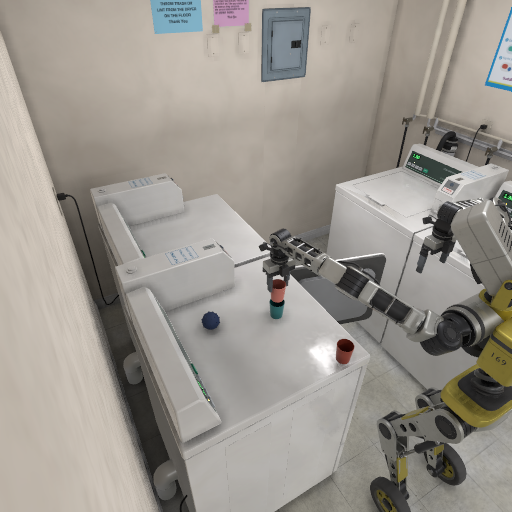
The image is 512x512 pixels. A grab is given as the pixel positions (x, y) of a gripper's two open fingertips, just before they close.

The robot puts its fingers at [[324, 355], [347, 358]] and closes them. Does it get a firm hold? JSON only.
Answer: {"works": false, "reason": "finger_hits_object"}

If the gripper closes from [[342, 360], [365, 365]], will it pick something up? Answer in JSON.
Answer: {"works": false, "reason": "slips"}

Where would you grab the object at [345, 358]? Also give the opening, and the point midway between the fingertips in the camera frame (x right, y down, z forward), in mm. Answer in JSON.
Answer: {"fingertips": [[330, 355], [357, 358]], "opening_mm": 89, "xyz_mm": [301, 345, 1295]}

